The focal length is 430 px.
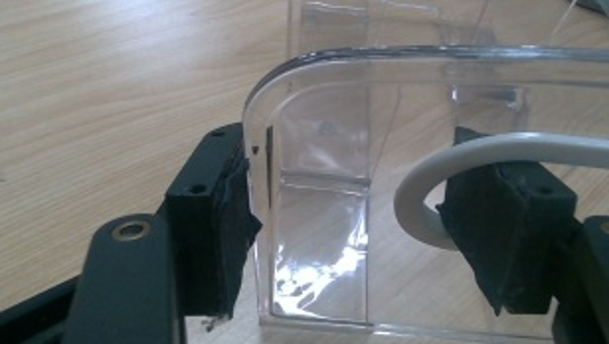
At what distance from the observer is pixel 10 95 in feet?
0.83

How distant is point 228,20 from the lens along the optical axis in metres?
0.30

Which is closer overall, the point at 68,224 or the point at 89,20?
the point at 68,224

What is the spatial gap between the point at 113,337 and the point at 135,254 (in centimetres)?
1.7

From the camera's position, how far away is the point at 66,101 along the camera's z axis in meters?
0.25

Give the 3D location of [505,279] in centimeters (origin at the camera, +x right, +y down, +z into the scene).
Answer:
(3.8, 2.1, 8.0)

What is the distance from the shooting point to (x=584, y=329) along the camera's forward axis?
2.69 inches

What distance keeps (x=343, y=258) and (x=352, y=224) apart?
0.02 meters

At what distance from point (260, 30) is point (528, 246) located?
26.1 centimetres

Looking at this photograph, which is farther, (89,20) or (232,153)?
(89,20)

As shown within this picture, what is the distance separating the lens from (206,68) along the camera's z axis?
275 mm

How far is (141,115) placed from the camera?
24.9cm

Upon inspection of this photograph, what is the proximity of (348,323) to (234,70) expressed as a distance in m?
0.17

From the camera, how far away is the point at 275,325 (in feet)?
0.60

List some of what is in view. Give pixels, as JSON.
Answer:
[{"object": "white cable", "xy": [519, 151]}]

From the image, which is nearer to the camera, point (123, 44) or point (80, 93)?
point (80, 93)

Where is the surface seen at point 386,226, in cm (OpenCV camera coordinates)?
(4.1, 2.7, 21.4)

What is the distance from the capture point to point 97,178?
0.22 m
